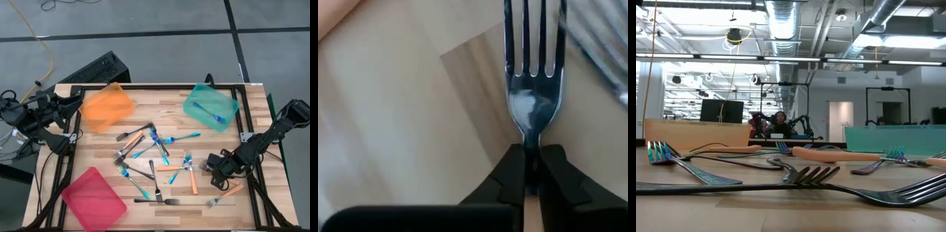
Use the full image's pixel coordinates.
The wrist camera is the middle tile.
(1) Determine whether pixel <527, 98> is located at a distance greater than 20 cm from the camera.
Solution: No
(2) What's the camera depth reading for the fork @ <534, 96>? Answer in cm. Leave out the unit.
Solution: 9.0
(3) How far away does pixel <626, 185> sit from the point where this was shot? Answer in cm. Leave out the unit.
Solution: 9.5
(4) Estimate depth: pixel <564, 184>. Answer in cm. Leave out the unit.
Solution: 6.8
